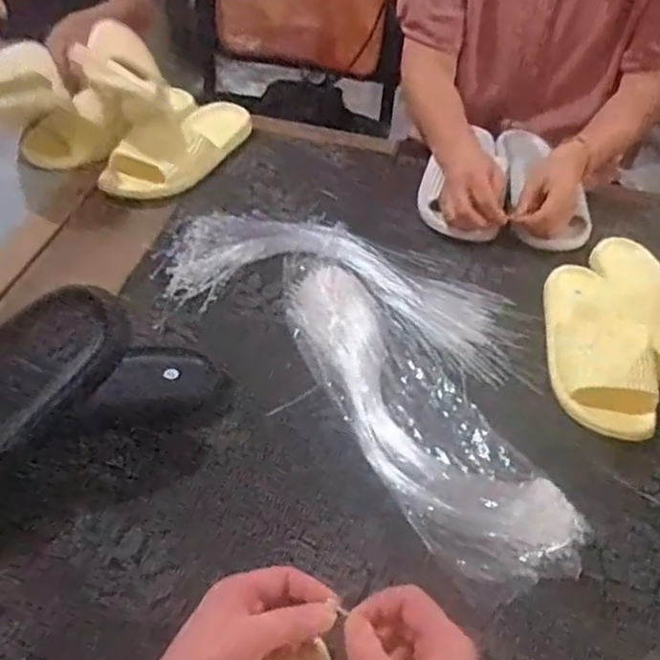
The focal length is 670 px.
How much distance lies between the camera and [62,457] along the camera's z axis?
56.0 cm

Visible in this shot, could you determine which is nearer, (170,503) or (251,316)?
(170,503)

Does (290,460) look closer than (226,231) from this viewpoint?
Yes

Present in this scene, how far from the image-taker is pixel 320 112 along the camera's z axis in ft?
4.987

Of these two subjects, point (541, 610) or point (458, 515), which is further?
point (458, 515)

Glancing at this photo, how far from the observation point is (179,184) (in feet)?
2.928

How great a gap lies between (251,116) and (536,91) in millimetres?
433

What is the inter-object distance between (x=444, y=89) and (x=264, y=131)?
260 mm

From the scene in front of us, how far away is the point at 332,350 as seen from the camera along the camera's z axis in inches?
27.04

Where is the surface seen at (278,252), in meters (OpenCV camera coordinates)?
(-0.060, -0.093, 0.821)

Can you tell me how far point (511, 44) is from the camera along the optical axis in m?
1.005

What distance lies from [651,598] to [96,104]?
908mm

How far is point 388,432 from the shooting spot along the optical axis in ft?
2.063

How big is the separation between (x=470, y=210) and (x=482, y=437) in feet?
1.018

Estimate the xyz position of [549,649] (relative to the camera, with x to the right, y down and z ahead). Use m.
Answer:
(0.171, 0.250, 0.496)

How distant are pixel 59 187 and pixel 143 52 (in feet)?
0.717

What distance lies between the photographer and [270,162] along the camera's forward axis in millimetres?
936

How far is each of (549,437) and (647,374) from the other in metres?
0.127

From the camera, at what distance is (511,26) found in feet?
3.259

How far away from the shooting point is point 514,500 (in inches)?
22.51

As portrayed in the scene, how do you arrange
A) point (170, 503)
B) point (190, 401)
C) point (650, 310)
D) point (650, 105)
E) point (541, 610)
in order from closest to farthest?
point (541, 610) < point (170, 503) < point (190, 401) < point (650, 310) < point (650, 105)

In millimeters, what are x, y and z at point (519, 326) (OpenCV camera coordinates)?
(220, -4, 758)

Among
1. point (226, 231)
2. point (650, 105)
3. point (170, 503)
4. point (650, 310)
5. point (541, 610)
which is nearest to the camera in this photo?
point (541, 610)
